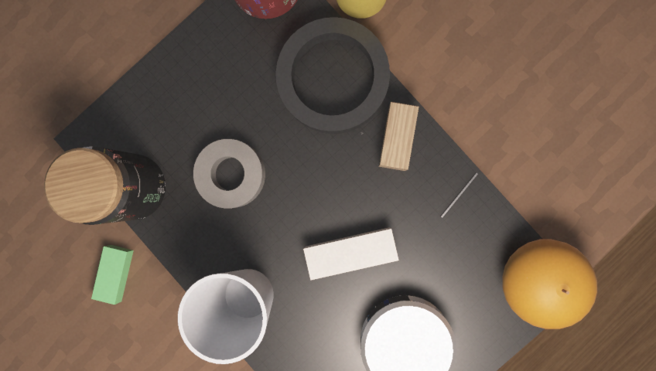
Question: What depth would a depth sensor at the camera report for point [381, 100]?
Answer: Approximately 0.517 meters.

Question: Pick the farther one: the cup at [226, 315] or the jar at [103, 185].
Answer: The cup.

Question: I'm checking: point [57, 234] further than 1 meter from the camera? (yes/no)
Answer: No.

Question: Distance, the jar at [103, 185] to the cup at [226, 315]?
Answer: Approximately 0.168 meters.

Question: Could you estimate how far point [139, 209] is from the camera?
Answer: Approximately 0.498 meters.

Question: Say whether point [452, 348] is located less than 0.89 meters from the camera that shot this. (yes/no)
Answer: Yes.

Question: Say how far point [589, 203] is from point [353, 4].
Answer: Approximately 0.286 meters.

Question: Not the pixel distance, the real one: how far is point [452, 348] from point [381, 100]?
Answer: Approximately 0.230 meters.

